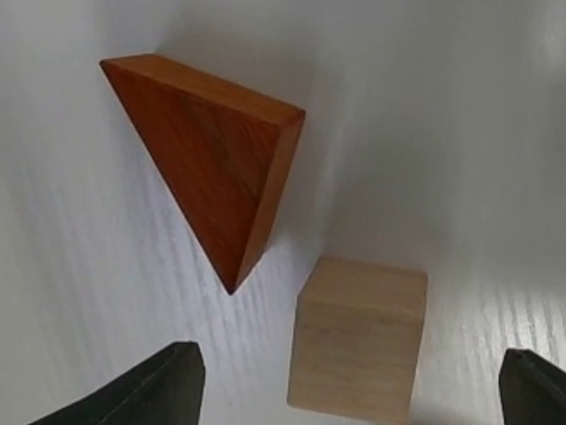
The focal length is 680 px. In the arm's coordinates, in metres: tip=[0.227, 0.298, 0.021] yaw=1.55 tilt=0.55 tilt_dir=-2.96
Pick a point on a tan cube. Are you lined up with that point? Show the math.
Tan cube: pixel (363, 310)
Going straight down, the gripper lands at: (350, 350)
Gap right in the picture ≈ 0.003 m
Gap up in the picture ≈ 0.010 m
Picture right, in the arm's axes = (cos(yaw), sin(yaw)) = (cos(1.55), sin(1.55)) = (0.021, 1.000)
Picture up, in the arm's axes = (-sin(yaw), cos(yaw)) = (-1.000, 0.021)
Move = gap right · picture right + gap up · picture up = 0.003 · (0.021, 1.000) + 0.010 · (-1.000, 0.021) = (-0.010, 0.003) m
Target = tip + move = (0.227, 0.298) + (-0.010, 0.003) = (0.217, 0.301) m
Distance to move = √((-0.010)² + 0.003²) = 0.010 m
Lined up (within 0.02 m)? 0.010 < 0.02, so yes
